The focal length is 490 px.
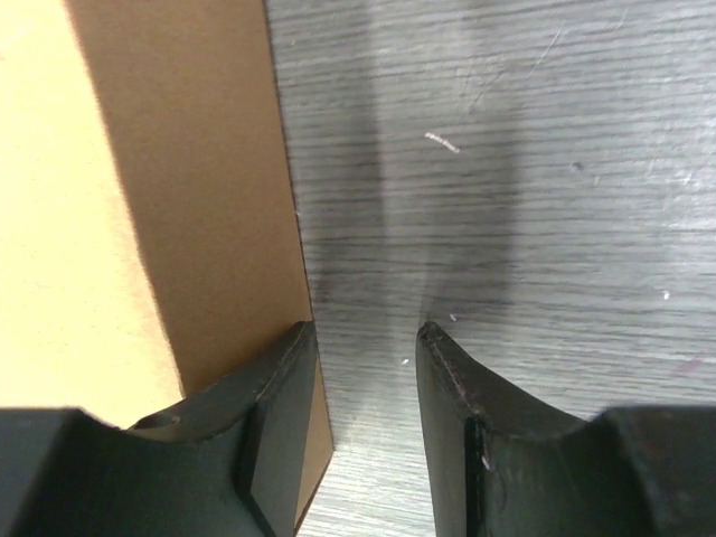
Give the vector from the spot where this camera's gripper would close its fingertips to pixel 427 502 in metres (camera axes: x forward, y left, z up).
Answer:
(0.027, -0.024, -0.067)

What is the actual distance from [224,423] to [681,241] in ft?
0.37

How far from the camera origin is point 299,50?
12.6cm

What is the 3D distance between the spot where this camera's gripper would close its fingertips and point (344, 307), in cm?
1.0

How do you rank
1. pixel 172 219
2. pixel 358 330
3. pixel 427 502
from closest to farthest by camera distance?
pixel 172 219, pixel 358 330, pixel 427 502

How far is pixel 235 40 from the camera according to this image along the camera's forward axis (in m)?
0.12

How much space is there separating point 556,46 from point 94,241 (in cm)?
10.8

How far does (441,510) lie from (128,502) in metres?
0.07

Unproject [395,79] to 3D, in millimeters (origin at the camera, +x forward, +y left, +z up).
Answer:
(121, -10, 47)

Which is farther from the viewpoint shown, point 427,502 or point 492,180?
point 427,502

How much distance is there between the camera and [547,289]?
131 millimetres

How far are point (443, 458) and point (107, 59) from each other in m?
0.10

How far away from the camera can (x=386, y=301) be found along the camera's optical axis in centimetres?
14.8

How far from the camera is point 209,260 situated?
0.368 ft

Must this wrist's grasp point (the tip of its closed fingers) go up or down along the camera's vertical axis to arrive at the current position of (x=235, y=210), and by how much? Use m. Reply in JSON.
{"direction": "up", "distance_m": 0.034}

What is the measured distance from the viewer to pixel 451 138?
12.3 cm

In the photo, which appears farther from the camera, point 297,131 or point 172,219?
point 297,131

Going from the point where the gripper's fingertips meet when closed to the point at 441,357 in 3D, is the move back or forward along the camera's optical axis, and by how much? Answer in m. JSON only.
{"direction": "back", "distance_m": 0.039}

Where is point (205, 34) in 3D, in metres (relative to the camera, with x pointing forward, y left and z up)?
(0.105, 0.033, 0.051)

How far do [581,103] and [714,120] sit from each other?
0.093ft

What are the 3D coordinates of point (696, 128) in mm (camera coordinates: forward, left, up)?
(105, -76, 31)

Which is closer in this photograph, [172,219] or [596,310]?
[172,219]

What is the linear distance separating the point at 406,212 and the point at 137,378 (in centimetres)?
7.9

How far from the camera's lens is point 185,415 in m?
0.08

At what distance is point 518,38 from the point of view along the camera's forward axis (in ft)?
0.36

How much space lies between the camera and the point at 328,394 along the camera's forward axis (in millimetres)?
170

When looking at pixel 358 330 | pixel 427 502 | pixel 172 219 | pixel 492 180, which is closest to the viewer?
pixel 172 219
